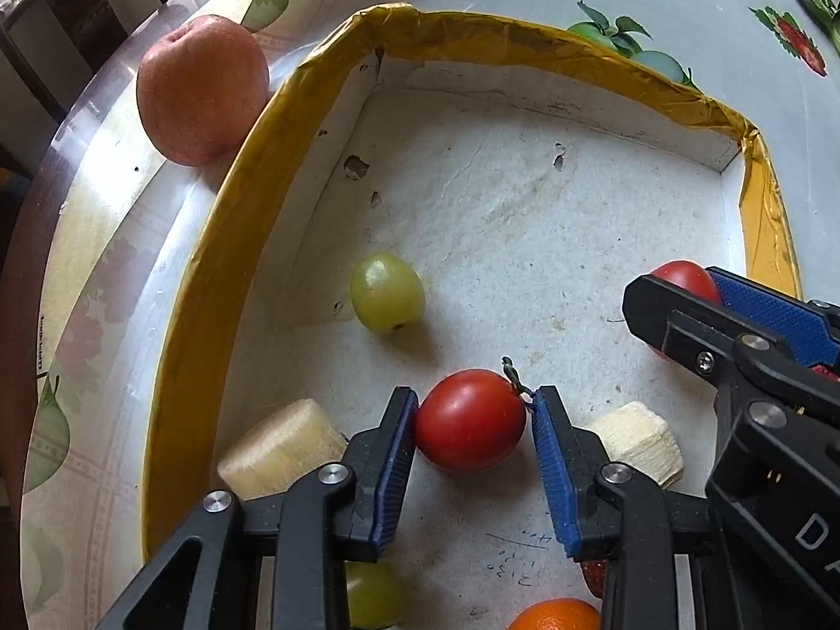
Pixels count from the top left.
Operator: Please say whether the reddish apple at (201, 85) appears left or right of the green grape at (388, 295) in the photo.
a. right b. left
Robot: b
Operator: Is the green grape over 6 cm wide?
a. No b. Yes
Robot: a
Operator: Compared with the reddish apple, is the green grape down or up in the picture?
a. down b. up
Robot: a
